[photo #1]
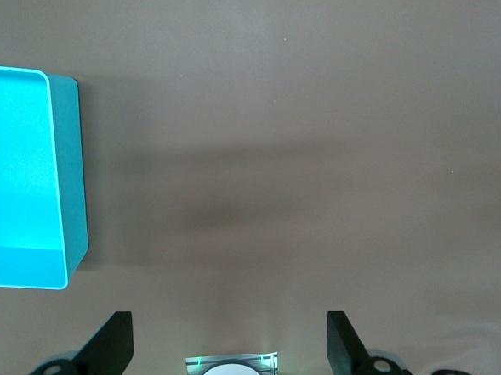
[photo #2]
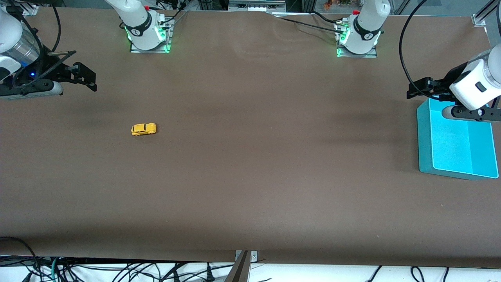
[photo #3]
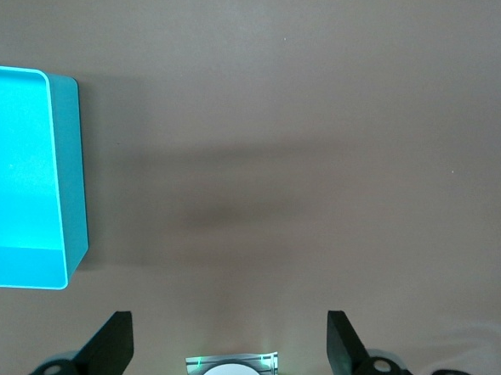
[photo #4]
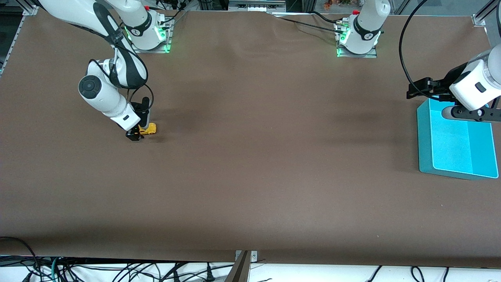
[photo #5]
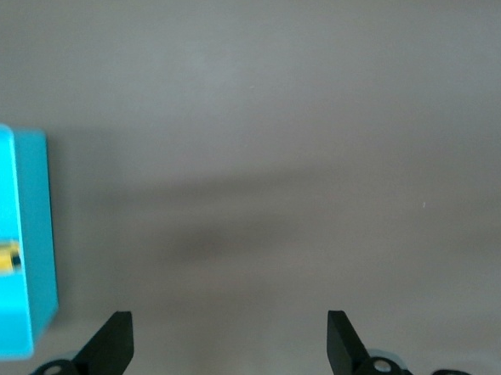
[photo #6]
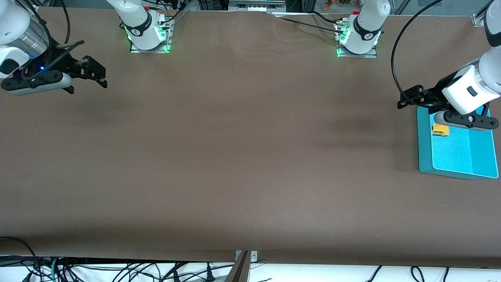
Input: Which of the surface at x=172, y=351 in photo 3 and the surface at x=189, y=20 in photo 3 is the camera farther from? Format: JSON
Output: {"answer": "surface at x=172, y=351 in photo 3"}
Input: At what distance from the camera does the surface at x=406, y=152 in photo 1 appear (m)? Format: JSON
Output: {"answer_m": 0.568}
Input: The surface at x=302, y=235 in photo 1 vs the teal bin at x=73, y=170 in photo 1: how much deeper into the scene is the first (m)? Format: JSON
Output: {"answer_m": 0.106}
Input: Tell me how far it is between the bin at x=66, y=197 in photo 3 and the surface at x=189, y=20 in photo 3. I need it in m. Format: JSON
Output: {"answer_m": 0.316}
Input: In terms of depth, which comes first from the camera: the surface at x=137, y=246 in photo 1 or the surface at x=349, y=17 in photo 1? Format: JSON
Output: {"answer": "surface at x=349, y=17 in photo 1"}
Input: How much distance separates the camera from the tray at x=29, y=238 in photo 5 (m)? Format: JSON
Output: {"answer_m": 0.446}
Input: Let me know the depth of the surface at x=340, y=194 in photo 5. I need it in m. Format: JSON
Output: {"answer_m": 0.575}
